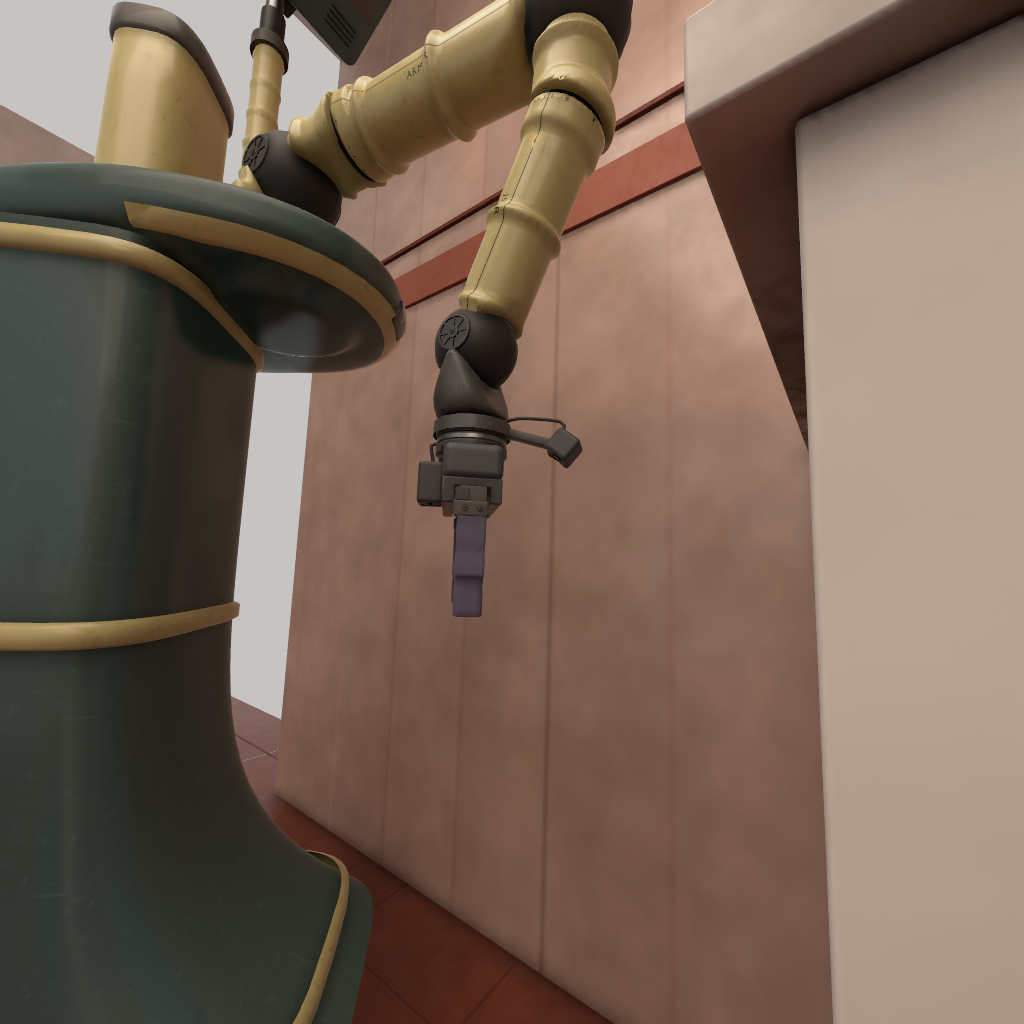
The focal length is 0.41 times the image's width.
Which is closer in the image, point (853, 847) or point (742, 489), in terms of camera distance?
point (853, 847)

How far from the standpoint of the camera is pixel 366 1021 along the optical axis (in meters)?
0.69

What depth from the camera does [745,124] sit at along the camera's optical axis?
152mm

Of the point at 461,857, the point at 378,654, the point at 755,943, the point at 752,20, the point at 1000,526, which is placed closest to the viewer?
the point at 1000,526

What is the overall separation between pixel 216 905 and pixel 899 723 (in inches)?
24.15

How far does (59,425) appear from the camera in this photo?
1.325 ft

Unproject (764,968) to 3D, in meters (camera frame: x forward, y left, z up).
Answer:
(0.596, -0.332, -0.601)

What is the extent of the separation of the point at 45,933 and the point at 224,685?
0.25m

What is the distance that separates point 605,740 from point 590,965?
0.35 metres

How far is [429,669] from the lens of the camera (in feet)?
3.36

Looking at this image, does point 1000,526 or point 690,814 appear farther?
point 690,814

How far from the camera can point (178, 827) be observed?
1.474 feet

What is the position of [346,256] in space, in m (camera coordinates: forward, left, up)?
(0.507, 0.185, 0.286)

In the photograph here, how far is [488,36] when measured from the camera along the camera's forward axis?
415mm

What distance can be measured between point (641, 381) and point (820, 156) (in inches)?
26.52

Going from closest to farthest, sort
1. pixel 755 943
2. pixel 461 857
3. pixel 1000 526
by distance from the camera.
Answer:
1. pixel 1000 526
2. pixel 755 943
3. pixel 461 857

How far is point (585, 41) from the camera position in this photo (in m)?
0.37

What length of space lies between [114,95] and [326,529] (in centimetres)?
98.8

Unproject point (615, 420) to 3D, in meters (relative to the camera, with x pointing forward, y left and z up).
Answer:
(0.816, -0.187, 0.165)

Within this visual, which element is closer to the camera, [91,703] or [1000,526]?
[1000,526]

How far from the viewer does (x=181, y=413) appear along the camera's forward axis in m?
0.47

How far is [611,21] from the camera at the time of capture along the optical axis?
15.18 inches

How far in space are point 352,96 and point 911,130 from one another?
565 millimetres
